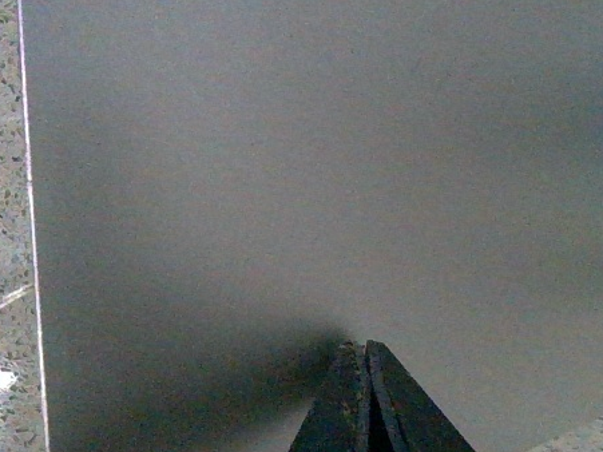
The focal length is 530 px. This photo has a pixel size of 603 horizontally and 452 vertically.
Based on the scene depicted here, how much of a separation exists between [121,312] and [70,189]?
0.020 metres

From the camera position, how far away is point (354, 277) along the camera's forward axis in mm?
103

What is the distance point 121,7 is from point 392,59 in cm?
5.0

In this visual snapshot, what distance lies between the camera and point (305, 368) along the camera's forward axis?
10.0 cm

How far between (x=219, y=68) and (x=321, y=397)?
5.5cm

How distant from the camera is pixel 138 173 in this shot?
8.3 cm

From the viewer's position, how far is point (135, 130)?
0.082 meters

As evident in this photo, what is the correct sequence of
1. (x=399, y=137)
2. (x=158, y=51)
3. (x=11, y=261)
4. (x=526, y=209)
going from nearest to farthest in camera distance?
(x=158, y=51) → (x=399, y=137) → (x=526, y=209) → (x=11, y=261)

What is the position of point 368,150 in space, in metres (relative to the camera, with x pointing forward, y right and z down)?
(0.102, 0.013, -0.014)

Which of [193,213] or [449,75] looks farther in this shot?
[449,75]

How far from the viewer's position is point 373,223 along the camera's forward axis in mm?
104

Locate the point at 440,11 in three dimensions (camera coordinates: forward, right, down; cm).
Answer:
(10.7, 2.8, -4.3)

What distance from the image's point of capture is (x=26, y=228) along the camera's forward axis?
17.6 centimetres

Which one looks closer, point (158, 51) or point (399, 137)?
point (158, 51)

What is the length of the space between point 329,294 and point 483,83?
57 mm

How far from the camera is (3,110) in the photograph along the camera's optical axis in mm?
171

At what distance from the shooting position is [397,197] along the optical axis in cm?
10.6

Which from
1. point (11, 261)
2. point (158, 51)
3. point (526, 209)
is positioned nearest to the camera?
point (158, 51)

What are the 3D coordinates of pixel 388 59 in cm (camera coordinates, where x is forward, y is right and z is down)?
(10.2, 1.7, -3.2)

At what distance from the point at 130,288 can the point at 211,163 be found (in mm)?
24

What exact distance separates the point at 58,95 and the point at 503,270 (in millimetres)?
98

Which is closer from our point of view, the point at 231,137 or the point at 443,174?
the point at 231,137

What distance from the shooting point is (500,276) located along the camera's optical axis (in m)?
0.122
